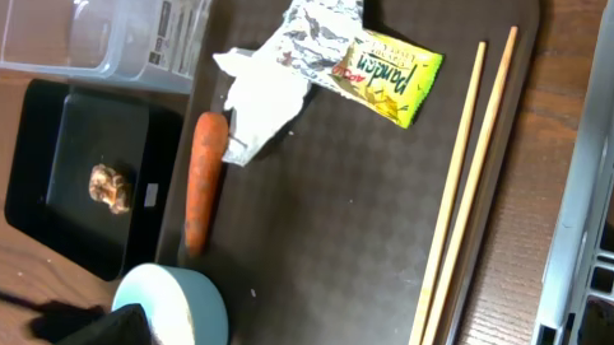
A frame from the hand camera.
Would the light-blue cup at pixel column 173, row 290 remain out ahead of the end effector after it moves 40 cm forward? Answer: nope
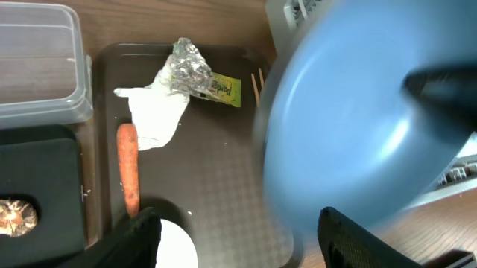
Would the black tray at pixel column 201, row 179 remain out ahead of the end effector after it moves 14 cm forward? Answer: yep
